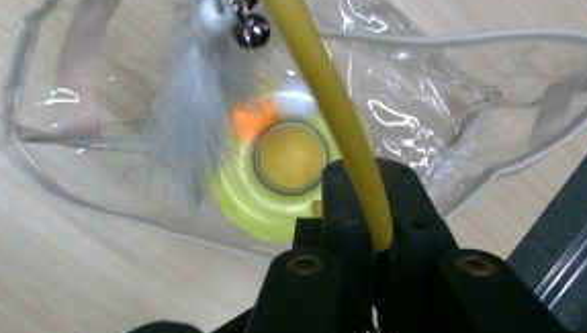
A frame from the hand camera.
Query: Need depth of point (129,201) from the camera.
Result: About 38.5 centimeters.
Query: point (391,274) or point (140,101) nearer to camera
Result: Point (391,274) is in front.
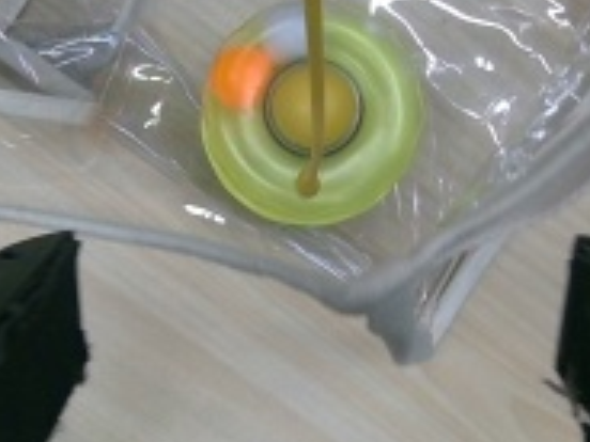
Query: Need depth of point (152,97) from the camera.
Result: About 31.0 centimeters.
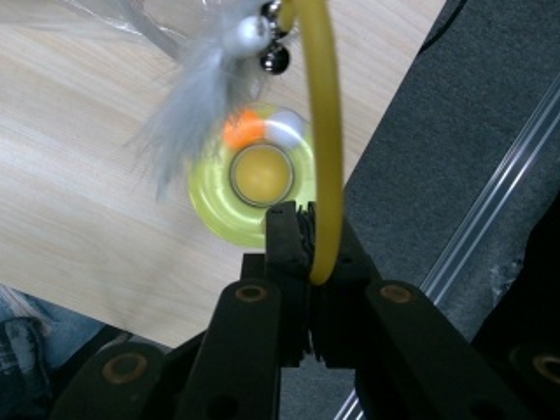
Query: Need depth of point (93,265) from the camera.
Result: About 34.2 centimeters.
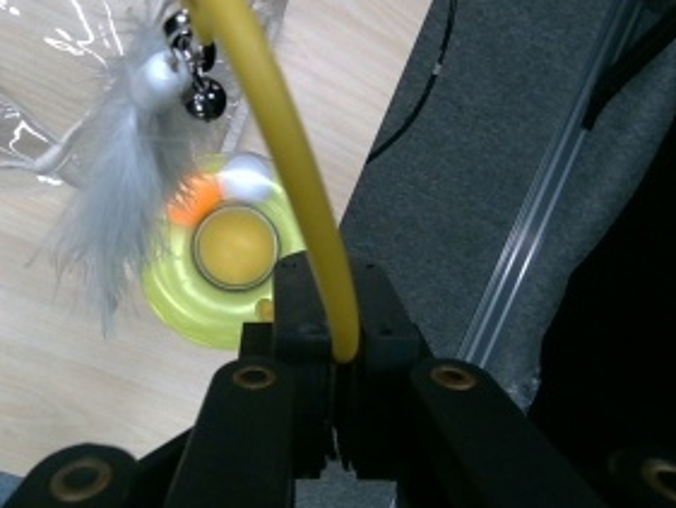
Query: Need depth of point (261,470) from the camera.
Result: About 5.5 centimeters.
